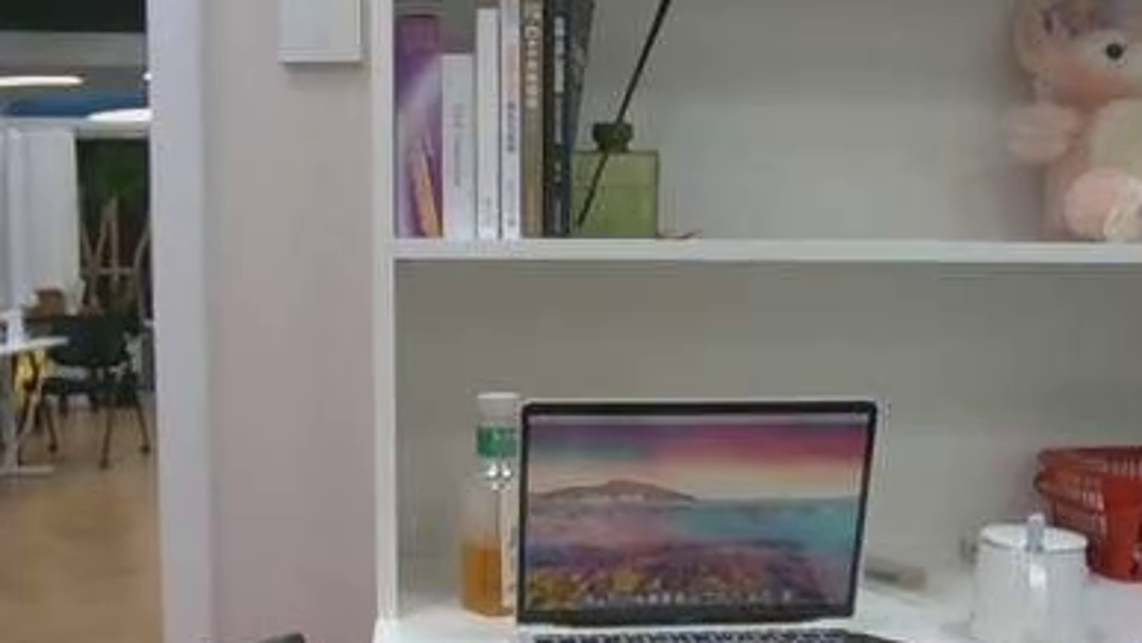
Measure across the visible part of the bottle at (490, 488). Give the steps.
Actual size ≈ 20.4 cm
Opposite edges: (485, 614), (495, 393)
Size in pixels = √((495 − 485)² + (614 − 393)²) = 221 px
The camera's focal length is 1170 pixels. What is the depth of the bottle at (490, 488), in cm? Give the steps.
Distance from the camera = focal length × actual size / size in pixels = 1170 × 20.4 / 221 = 108.0 cm
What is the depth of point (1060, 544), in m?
0.954
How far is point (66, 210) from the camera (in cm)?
576.6
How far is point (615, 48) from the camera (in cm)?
125.8
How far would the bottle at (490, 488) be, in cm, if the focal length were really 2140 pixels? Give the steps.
Distance from the camera = focal length × actual size / size in pixels = 2140 × 20.4 / 221 = 197.5 cm
